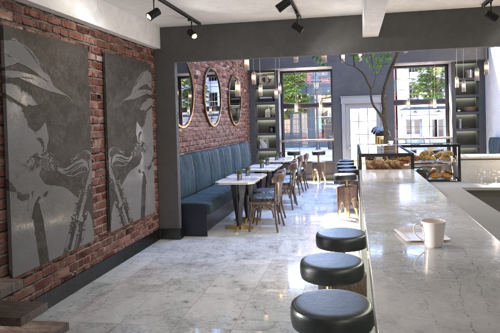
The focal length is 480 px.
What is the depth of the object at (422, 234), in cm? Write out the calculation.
Opposite edges: (394, 229), (445, 229)
True span ≈ 20.1 cm
Span in pixels = 445 − 394 = 51 px
Distance from the camera = focal length × true span / span in pixels = 480 × 20.1 / 51 = 189.2 cm
